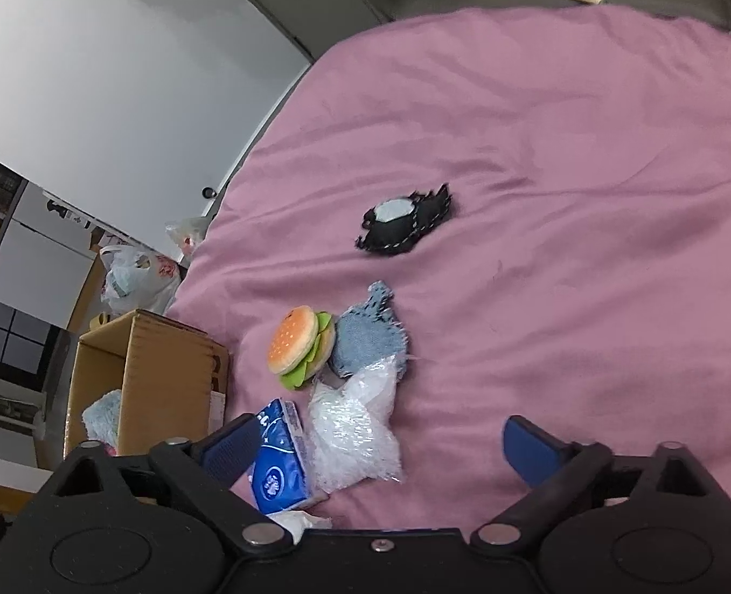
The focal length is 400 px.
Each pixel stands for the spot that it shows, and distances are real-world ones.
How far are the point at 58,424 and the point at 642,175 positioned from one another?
8.945 ft

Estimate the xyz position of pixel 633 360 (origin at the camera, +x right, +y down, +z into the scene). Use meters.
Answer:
(0.121, 0.027, 0.151)

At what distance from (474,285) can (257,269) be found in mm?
196

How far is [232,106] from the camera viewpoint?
4.012ft

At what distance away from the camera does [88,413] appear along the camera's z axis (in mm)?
289

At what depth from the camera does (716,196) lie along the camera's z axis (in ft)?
0.471

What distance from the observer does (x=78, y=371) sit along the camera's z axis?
1.049ft

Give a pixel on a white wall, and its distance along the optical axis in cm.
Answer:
(102, 63), 85.5 cm

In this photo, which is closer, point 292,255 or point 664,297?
point 664,297

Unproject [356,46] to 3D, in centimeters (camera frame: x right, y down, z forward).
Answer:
(-1.3, -28.5, 39.4)

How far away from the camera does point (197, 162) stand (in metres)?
1.213

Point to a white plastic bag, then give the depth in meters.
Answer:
[137,284], 1.160 meters

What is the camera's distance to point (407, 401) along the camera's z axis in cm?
21.3

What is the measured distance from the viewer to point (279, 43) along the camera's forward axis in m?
1.239

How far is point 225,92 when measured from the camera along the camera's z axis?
3.890 feet

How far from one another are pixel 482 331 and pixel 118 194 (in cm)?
124.0

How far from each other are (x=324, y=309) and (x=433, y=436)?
0.397ft

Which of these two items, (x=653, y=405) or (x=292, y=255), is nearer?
(x=653, y=405)
